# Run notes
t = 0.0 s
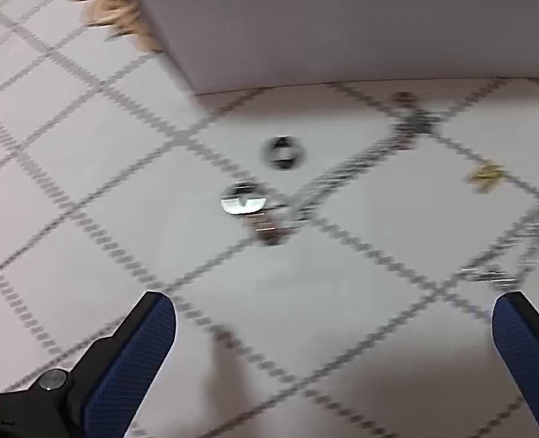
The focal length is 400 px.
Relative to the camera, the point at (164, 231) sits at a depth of 0.162 m.
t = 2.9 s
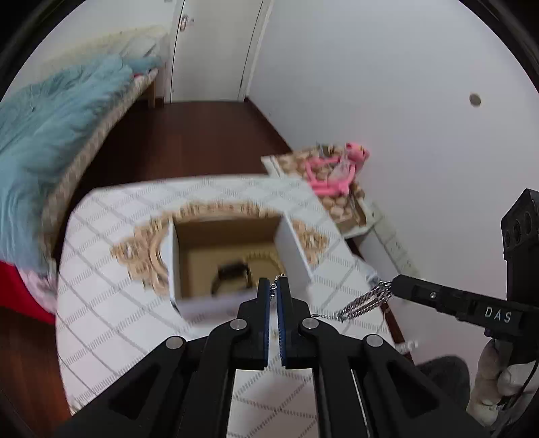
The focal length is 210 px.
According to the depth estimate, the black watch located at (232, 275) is 0.301 m from the camera.
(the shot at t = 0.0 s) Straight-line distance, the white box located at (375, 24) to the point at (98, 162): 0.136 m.
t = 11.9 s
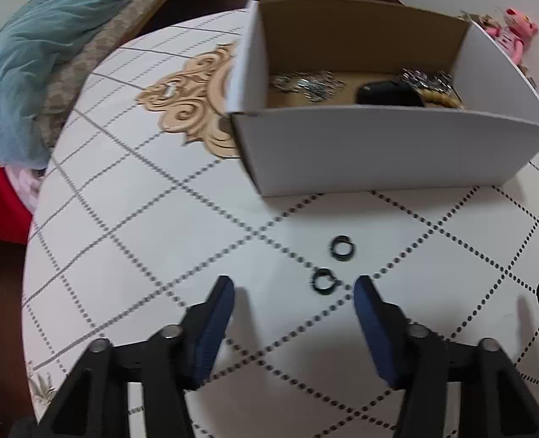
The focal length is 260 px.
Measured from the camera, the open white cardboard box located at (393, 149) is 0.104 m away.
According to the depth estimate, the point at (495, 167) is 0.112 m from the camera.
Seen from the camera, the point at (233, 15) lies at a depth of 0.258 m.
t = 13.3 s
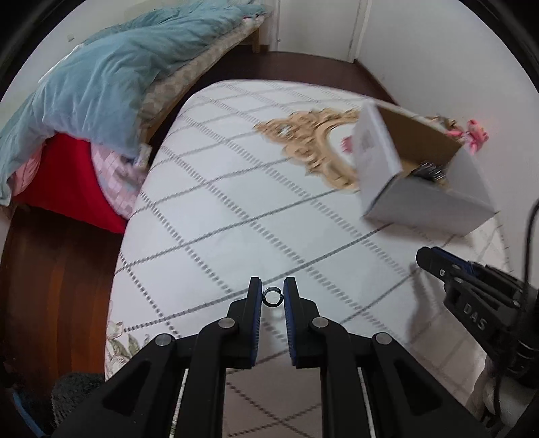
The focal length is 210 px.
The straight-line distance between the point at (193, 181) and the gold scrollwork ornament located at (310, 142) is 0.146 m.
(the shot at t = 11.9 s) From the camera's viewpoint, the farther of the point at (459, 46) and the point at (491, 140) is the point at (459, 46).
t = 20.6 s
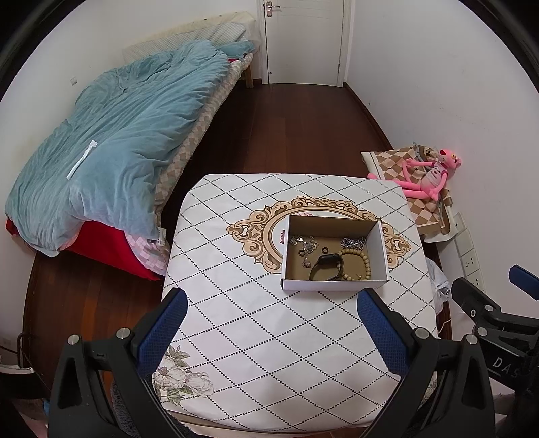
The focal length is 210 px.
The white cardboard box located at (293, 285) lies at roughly 0.326 m from the camera.
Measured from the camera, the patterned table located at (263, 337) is 0.320 m away.
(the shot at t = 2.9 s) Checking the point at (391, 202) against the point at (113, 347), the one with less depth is the point at (113, 347).
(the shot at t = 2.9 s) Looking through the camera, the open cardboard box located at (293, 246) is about 0.301 m away.
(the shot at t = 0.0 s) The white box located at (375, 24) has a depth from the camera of 0.128 m.
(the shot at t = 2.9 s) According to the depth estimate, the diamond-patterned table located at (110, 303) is 0.226 m from the camera.
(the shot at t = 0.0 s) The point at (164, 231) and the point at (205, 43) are 0.076 m apart.
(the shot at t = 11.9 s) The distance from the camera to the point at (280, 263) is 0.136 m.
